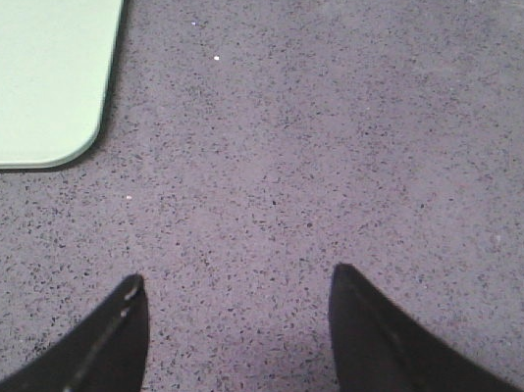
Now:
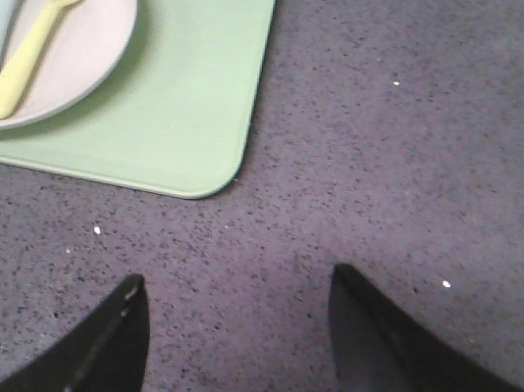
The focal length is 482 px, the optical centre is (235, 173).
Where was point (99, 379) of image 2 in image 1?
on the gripper
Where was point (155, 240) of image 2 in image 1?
[19, 212]
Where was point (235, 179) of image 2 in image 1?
[98, 146]
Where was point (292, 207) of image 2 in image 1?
[155, 159]
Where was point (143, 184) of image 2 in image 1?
[1, 160]
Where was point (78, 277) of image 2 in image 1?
out of view
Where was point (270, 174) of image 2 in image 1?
[131, 137]
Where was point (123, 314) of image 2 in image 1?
on the gripper
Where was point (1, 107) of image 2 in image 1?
out of view
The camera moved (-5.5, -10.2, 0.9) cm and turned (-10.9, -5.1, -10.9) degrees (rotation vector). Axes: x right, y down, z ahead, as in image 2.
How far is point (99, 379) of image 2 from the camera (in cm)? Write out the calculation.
Match in image 1: it moves with the camera, so can't triangulate
Depth by eye ≈ 7.5 cm
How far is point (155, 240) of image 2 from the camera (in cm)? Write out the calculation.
Match in image 1: (19, 212)
Lens distortion: small
Corrected for the turn = (19, 212) rotated by (10.9, 5.1, 10.9) degrees = (72, 84)
Shift in y = 84 - 240 = -156 px
Pixels from centre = 84 - 173 = -89 px
Depth = (focal length * move down - pixels from centre * move ahead) / shift = (482 * (-10.2) - (-89) * 0.9) / (-156) = (-4916.4 - (-80.1)) / (-156) = -4836.3 / (-156) = 31.0 cm
